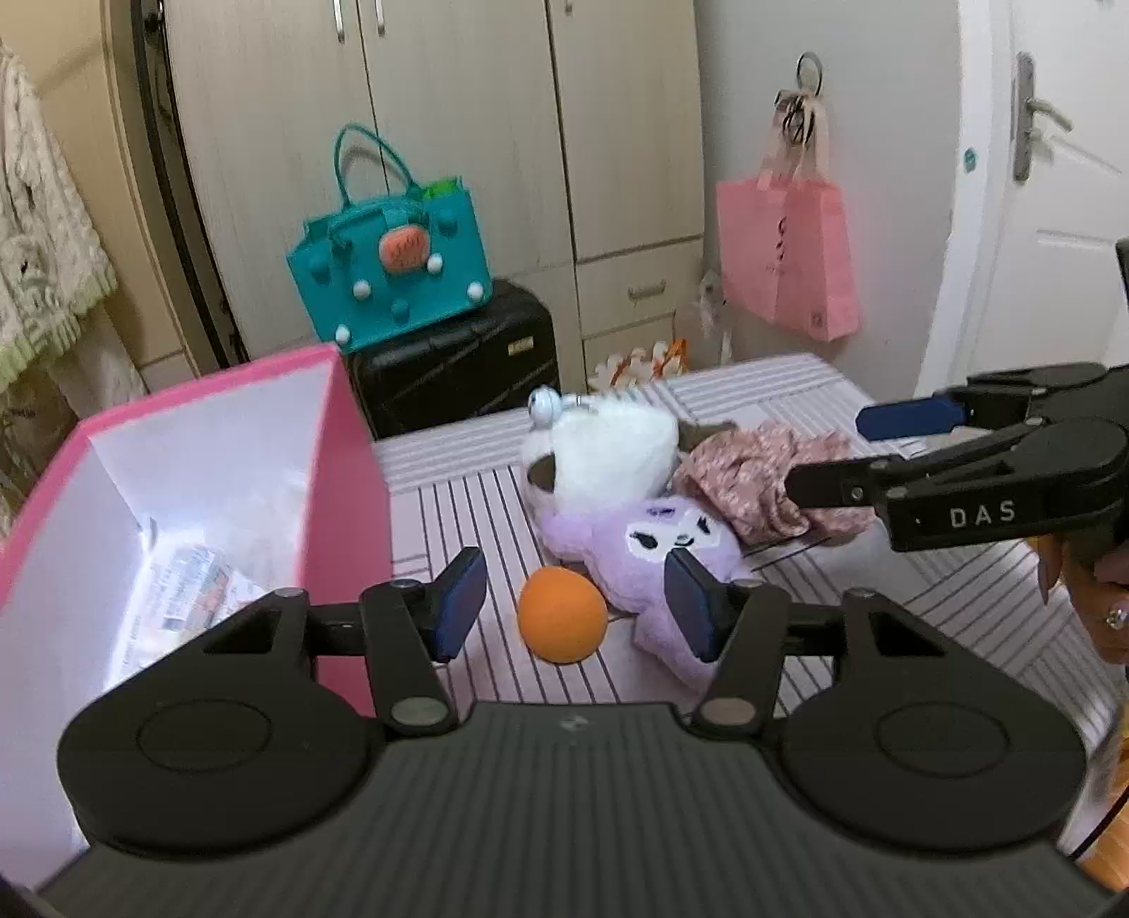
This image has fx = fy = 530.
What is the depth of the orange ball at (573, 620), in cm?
23.4
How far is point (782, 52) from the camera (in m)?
0.73
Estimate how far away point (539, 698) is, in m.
0.22
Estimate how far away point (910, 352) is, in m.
0.71
